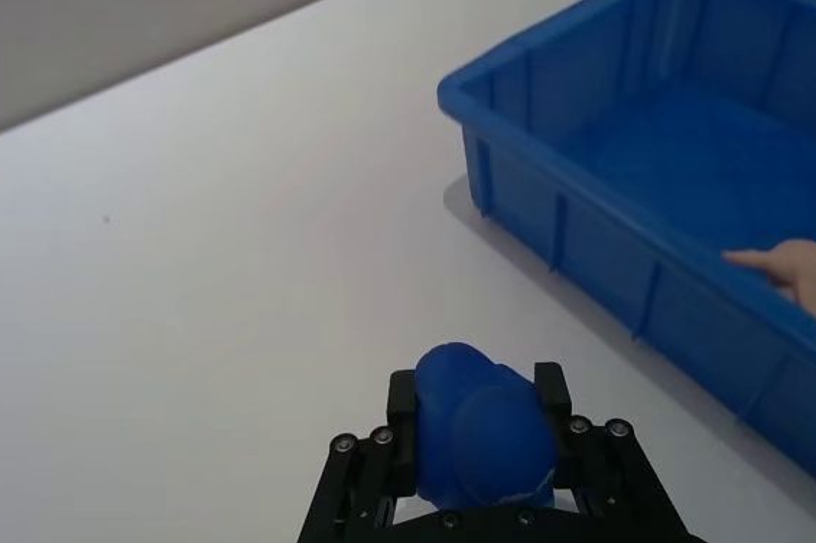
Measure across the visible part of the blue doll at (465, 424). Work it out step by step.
Real span: about 3.5 cm
Edge pixels: (416, 426), (550, 423)
Apparent span = sqrt((550 - 416)^2 + (426 - 423)^2) = 134 px
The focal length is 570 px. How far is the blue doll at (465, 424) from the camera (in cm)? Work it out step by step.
Distance = focal length * real span / apparent span = 570 * 3.5 / 134 = 14.9 cm
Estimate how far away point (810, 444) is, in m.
0.181
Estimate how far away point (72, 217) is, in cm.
31.7
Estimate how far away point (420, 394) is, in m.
0.157
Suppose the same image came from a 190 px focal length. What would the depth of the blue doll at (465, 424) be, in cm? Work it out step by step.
Distance = focal length * real span / apparent span = 190 * 3.5 / 134 = 5.0 cm
